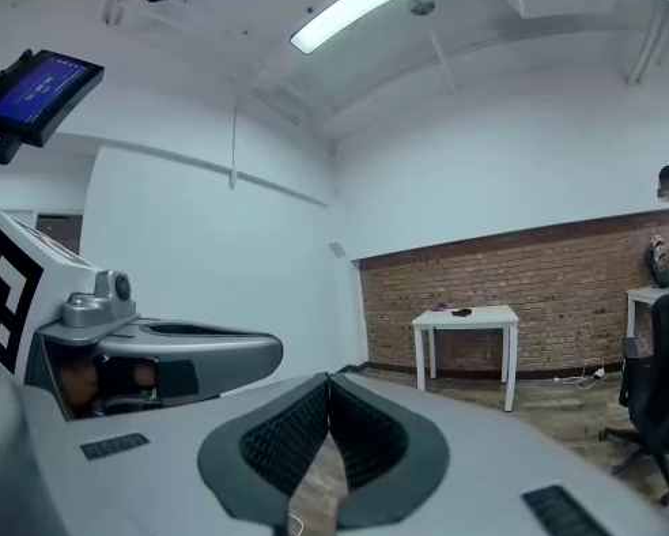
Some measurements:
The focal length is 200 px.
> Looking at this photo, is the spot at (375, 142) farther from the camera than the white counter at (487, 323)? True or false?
True
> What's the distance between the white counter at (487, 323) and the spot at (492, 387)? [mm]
I get 896 millimeters.
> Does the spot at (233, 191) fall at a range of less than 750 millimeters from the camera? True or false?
False
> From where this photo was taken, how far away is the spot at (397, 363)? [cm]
231.0 centimeters.
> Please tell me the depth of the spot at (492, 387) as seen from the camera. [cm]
Roughly 153.0 centimeters.
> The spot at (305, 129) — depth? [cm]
It's 224.9 centimeters away.
